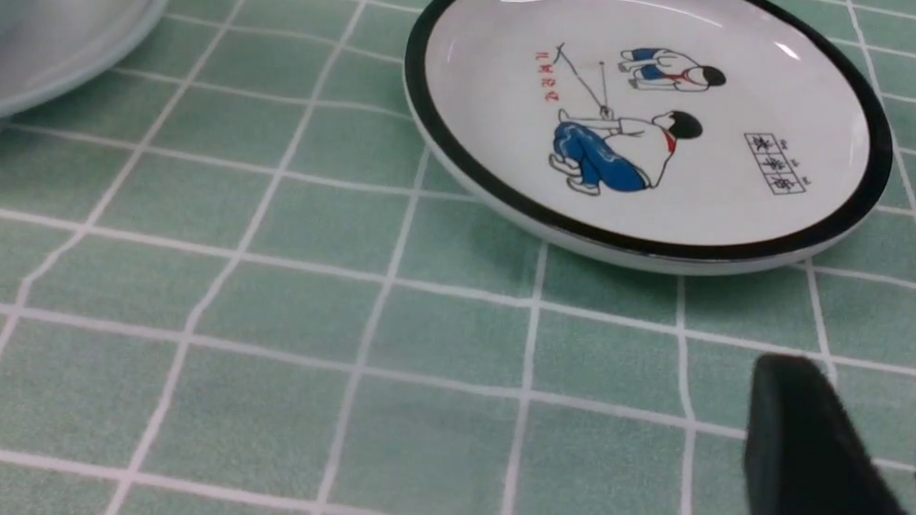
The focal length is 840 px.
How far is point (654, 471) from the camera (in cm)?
23.5
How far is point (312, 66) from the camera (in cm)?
34.0
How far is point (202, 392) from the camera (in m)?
0.231
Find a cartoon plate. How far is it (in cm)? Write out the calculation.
Position in the image: (493, 85)
Endpoints: (405, 55), (888, 176)
Apparent span = sqrt((888 - 405)^2 + (176 - 55)^2) = 498 px
Actual span: about 18.8 cm
Depth = focal length * actual span / apparent span = 840 * 18.8 / 498 = 31.7 cm
